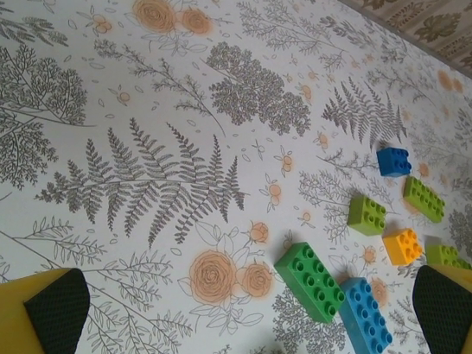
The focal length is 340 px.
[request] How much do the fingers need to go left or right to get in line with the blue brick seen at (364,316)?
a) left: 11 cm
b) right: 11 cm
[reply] b
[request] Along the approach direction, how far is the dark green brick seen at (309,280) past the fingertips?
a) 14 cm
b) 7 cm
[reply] a
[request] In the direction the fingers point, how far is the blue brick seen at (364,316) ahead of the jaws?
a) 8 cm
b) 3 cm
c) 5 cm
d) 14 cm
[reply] d
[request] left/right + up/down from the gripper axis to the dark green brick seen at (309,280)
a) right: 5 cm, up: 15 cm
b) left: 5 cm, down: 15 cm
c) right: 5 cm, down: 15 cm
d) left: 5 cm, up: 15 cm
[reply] c
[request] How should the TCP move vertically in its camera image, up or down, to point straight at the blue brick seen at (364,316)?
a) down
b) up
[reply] a
